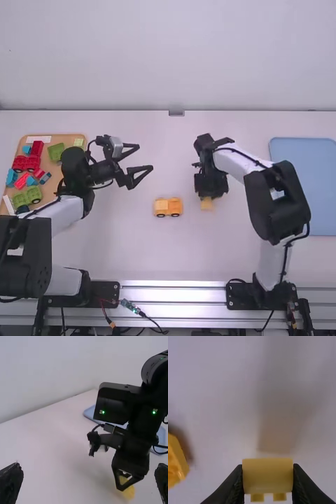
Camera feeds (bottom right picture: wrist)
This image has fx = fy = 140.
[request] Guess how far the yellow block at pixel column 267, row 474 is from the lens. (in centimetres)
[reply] 8.5 centimetres
